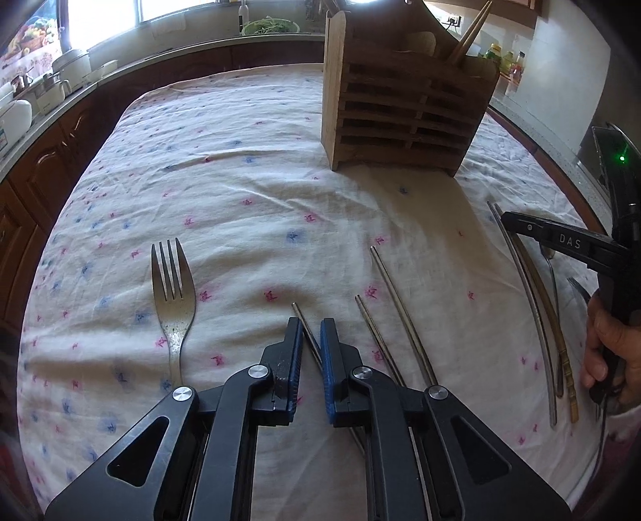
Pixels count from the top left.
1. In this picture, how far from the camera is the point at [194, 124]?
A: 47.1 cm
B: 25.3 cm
B
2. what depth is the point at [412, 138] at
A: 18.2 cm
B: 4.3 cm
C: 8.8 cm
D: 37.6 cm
A
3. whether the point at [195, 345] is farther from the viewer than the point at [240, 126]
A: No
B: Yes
A
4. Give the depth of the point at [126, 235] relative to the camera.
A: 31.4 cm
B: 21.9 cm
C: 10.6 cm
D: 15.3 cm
D
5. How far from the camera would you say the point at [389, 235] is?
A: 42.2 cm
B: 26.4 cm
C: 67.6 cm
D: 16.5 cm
D
